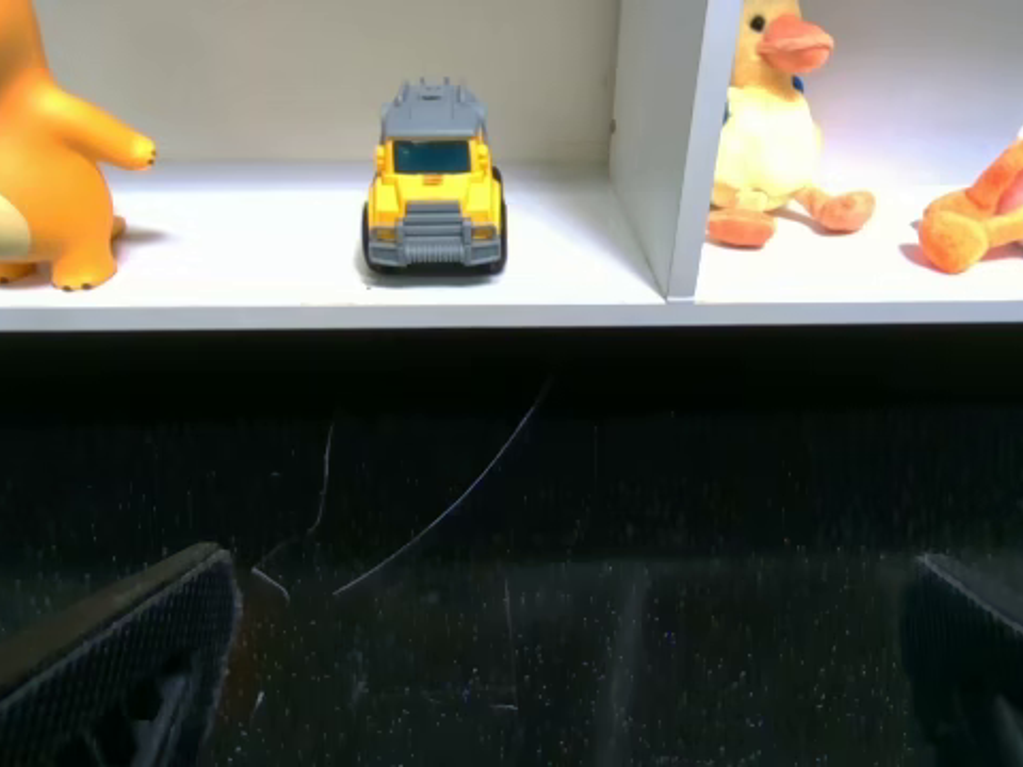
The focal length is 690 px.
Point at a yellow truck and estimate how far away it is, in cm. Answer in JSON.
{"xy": [433, 226], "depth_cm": 28.2}
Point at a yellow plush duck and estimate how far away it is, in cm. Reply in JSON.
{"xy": [768, 137], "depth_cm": 33.6}
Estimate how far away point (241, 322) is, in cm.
29.0
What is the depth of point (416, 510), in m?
0.327
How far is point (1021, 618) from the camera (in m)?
0.074
